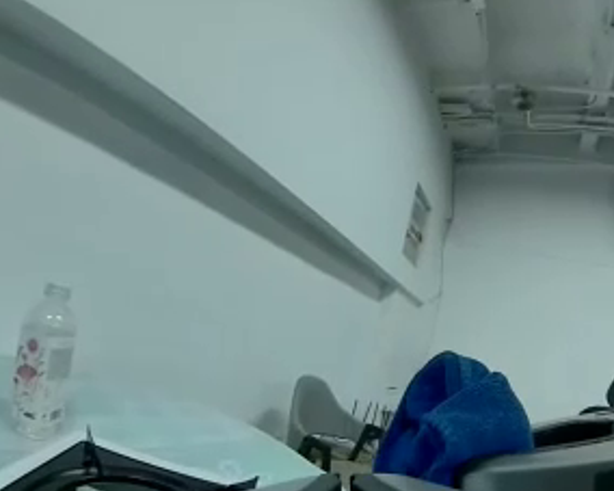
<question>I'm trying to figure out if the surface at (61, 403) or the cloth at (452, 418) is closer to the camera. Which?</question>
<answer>The cloth at (452, 418).</answer>
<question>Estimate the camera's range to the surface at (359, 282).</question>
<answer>Approx. 205.7 cm.</answer>
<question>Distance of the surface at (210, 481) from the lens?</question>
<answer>Approx. 28.1 cm.</answer>
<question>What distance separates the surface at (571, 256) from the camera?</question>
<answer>Approx. 228.7 cm.</answer>
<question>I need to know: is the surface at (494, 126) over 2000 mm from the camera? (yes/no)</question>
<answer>Yes.</answer>
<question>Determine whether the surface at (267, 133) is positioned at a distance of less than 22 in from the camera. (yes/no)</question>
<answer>No.</answer>
